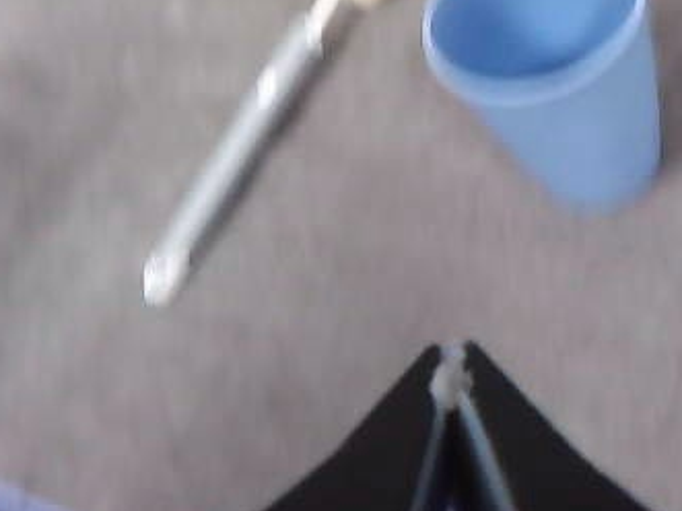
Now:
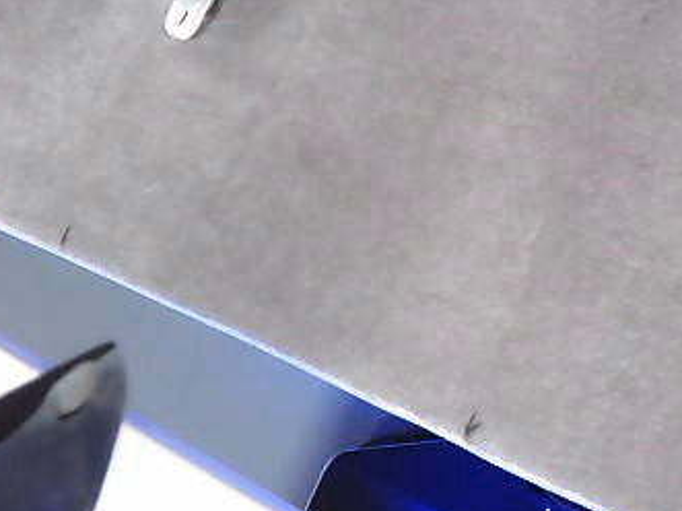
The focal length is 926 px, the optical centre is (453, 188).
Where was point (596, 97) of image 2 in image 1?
[549, 345]
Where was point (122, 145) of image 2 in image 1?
[91, 398]
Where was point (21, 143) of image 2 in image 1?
out of view
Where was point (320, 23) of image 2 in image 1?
[292, 279]
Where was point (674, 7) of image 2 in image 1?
[616, 262]
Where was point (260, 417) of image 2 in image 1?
out of view
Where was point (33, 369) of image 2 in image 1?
out of view
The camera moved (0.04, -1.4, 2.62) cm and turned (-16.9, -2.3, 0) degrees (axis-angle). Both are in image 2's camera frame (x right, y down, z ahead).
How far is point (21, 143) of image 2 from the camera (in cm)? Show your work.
Same point in image 1: out of view, so can't triangulate
Depth ≈ 45.8 cm
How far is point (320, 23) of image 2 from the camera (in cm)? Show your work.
Same point in image 1: (292, 279)
Lens distortion: small
With the camera's turn undone = (292, 279) rotated by (16.9, 2.3, 0) degrees = (328, 3)
Parallax in y = 3 - 23 = -20 px
Pixels from centre = 3 - 188 = -185 px
Depth = (focal length × move down - pixels from centre × move ahead) / parallax = (926 × (-1.4) - (-185) × 2.62) / (-20) = (-1296.4 - (-484.7)) / (-20) = -811.7 / (-20) = 40.6 cm
